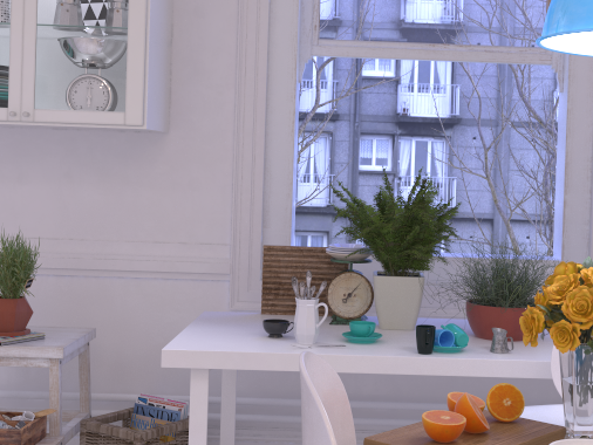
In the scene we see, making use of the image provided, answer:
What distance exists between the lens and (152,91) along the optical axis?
3.59 metres

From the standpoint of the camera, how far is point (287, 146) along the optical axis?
3.90 meters

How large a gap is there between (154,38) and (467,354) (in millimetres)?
1532

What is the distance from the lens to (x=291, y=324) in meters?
3.38

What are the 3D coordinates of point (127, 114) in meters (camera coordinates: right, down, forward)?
(-0.56, -0.36, 3.50)

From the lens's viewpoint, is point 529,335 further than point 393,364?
No

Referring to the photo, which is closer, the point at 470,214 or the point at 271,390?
the point at 271,390

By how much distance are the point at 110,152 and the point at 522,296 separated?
5.35 feet

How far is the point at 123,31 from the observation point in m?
3.49

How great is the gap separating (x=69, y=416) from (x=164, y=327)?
457 mm

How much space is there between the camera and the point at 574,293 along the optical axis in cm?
191

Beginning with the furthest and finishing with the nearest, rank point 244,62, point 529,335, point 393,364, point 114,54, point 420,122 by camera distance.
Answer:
point 420,122
point 244,62
point 114,54
point 393,364
point 529,335

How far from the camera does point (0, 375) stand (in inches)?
157

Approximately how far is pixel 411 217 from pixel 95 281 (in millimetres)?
1313

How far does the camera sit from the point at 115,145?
3.91m

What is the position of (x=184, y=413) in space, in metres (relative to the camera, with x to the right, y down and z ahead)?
(-0.37, 0.64, 3.57)

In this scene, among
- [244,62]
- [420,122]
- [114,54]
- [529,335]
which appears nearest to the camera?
[529,335]

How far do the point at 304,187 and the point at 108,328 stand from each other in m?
3.41

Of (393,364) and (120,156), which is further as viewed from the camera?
(120,156)

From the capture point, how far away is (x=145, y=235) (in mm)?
3922

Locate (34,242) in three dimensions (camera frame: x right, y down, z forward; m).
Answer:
(-0.96, 0.07, 3.95)

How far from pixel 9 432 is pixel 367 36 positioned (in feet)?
6.25

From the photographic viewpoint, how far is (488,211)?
714 cm
